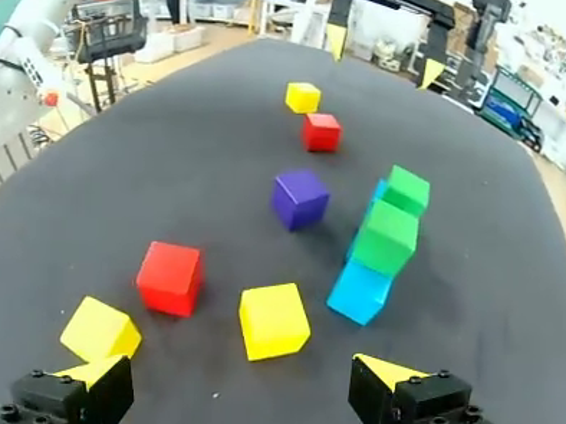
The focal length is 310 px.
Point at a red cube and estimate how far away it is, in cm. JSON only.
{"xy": [171, 269], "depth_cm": 16.3}
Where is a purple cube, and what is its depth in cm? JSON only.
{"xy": [302, 197], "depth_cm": 20.7}
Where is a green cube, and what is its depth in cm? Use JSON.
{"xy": [388, 234], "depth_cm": 15.3}
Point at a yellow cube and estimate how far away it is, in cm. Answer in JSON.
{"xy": [273, 316], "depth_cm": 15.1}
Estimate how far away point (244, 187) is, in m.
0.25
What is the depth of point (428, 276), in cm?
21.3
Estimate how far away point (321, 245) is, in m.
0.22
